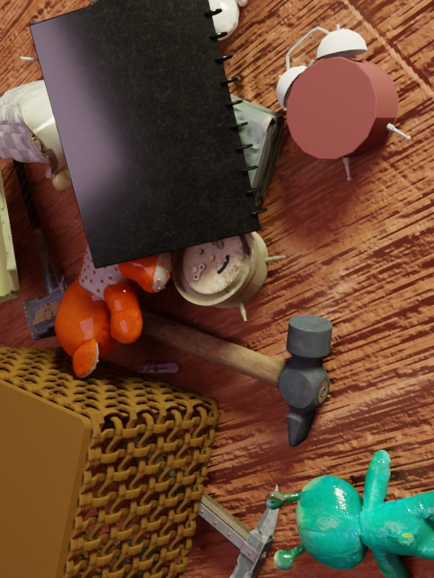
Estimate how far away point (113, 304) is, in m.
0.747
